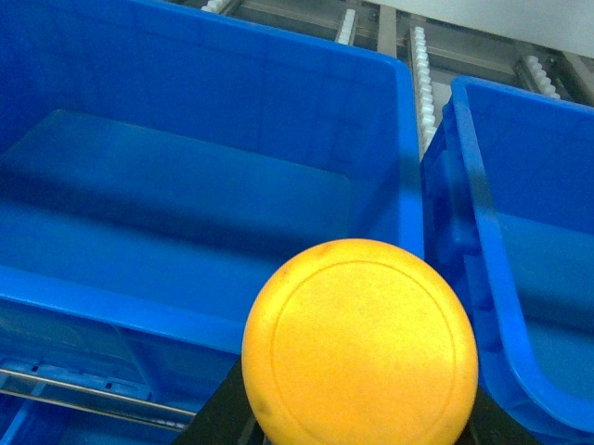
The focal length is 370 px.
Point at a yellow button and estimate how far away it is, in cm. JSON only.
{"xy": [360, 342], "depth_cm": 6.4}
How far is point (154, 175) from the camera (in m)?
0.43
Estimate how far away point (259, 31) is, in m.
0.36
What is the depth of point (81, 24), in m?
0.38
